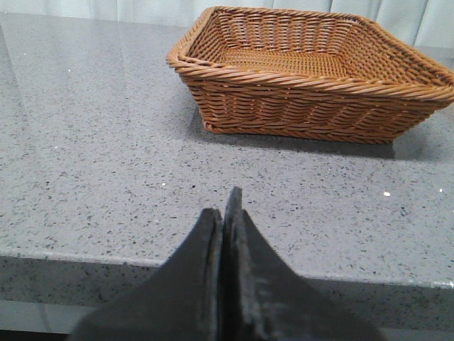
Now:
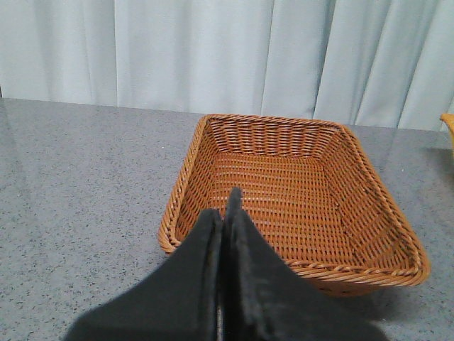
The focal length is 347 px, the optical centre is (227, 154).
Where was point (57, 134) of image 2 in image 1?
[53, 35]
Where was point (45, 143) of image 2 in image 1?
[42, 40]
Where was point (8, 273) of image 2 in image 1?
[1, 116]
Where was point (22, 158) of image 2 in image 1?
[17, 47]
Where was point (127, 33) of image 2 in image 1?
out of view
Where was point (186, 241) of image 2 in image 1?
on the gripper
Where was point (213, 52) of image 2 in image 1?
out of view
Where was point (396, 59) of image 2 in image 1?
out of view
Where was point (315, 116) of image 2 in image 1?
hidden
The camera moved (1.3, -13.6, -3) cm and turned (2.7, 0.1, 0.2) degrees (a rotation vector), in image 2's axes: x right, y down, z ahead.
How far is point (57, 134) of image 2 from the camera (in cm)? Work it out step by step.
Same point in image 1: (53, 35)
Lens distortion: small
With the camera's turn undone = (53, 35) rotated by (-2.7, -0.1, -0.2) degrees = (54, 53)
Shift in y = 53 − 134 = -81 px
Pixels from centre = 53 − 154 = -101 px
Depth = (focal length × move down − pixels from centre × move ahead) ÷ shift = (347 × (-13.6) − (-101) × (-3)) ÷ (-81) = (-4719.2 − 303) ÷ (-81) = -5022.2 ÷ (-81) = 62.0 cm
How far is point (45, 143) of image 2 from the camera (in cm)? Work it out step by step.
Same point in image 1: (42, 40)
Lens distortion: small
With the camera's turn undone = (42, 40) rotated by (-2.7, -0.1, -0.2) degrees = (43, 58)
Shift in y = 58 − 143 = -85 px
Pixels from centre = 58 − 154 = -96 px
Depth = (focal length × move down − pixels from centre × move ahead) ÷ shift = (347 × (-13.6) − (-96) × (-3)) ÷ (-85) = (-4719.2 − 288) ÷ (-85) = -5007.2 ÷ (-85) = 58.9 cm
